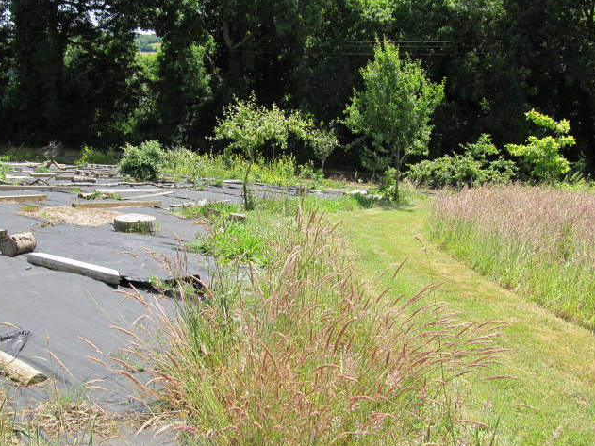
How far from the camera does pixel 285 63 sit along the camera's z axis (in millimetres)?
27798

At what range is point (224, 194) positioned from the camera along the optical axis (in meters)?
13.1

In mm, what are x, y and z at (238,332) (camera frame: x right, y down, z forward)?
(-363, 668, 3073)

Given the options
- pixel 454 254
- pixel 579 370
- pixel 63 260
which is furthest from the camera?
pixel 454 254

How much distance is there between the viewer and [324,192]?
15944mm

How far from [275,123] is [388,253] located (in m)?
4.11

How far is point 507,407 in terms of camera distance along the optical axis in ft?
11.6

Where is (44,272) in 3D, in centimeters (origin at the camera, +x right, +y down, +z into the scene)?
(-253, 50, 503)

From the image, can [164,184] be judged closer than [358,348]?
No

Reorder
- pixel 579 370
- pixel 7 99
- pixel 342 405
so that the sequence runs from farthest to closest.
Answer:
1. pixel 7 99
2. pixel 579 370
3. pixel 342 405

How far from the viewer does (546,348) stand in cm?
461

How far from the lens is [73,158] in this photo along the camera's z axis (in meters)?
22.8

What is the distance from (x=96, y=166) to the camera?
1956cm

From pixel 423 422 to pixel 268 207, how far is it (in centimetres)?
806

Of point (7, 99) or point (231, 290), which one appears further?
point (7, 99)

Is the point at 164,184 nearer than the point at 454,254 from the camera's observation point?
No

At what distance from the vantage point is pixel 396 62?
14.2m

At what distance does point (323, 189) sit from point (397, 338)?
13868mm

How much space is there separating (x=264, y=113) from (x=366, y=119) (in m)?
4.45

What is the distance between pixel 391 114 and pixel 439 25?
502 inches

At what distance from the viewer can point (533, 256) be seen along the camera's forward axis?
254 inches

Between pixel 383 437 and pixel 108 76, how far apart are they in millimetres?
27934

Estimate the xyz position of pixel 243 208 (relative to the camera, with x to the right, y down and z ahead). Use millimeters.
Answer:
(-1119, -292, 10536)
